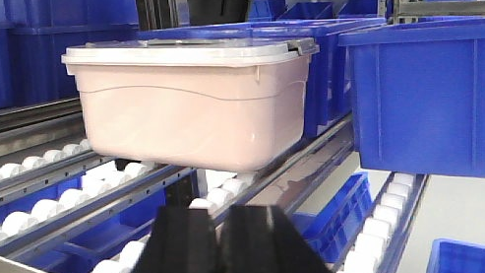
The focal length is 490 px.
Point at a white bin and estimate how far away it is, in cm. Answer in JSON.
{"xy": [192, 107], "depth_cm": 58.2}
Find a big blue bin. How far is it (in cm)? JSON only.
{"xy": [450, 98], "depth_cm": 54.2}
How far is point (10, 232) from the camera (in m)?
0.48
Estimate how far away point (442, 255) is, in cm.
108.8
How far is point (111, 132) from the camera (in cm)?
65.2
